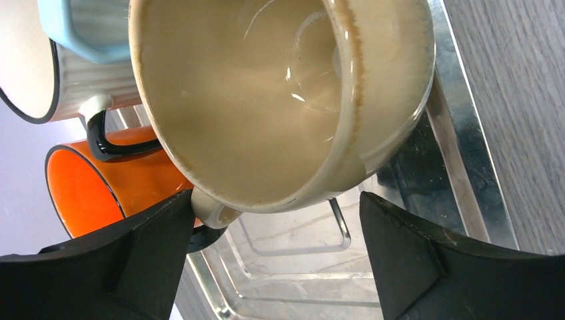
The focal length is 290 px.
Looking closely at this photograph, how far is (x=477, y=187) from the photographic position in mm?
133

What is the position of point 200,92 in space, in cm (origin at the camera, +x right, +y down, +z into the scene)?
(-3.4, -2.9, 11.9)

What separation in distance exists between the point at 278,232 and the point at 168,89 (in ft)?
0.46

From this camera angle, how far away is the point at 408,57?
3.07 inches

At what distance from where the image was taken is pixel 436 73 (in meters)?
0.13

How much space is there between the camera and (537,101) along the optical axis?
118 mm

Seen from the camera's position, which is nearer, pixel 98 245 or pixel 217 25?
pixel 98 245

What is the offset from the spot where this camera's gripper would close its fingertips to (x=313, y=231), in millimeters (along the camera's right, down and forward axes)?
(24, 30, 49)

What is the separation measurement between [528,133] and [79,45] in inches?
7.26

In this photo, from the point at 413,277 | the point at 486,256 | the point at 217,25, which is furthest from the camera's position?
the point at 217,25

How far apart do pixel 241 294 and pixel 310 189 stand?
0.22 meters

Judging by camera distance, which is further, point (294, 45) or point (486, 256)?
point (294, 45)

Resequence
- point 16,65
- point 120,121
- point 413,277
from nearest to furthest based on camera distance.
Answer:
1. point 413,277
2. point 16,65
3. point 120,121

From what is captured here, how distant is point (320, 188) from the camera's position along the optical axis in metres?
0.09

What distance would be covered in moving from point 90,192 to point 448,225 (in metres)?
0.23

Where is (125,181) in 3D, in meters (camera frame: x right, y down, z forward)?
(-0.085, 0.011, 0.155)

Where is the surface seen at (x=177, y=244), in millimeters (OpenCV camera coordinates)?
(-44, 35, 122)

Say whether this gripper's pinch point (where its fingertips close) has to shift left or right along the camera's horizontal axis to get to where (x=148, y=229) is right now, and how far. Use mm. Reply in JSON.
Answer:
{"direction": "left", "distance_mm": 43}

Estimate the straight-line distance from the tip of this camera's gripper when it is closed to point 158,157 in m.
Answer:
0.08

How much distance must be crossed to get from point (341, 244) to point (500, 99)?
11.9 cm

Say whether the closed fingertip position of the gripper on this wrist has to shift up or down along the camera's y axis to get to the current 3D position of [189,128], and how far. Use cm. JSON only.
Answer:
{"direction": "up", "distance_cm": 3.1}

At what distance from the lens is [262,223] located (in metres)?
0.22

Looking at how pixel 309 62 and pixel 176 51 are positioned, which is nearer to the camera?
pixel 176 51

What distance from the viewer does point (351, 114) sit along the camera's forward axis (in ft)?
0.24

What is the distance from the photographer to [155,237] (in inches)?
4.00

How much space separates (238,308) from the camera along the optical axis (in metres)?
0.27
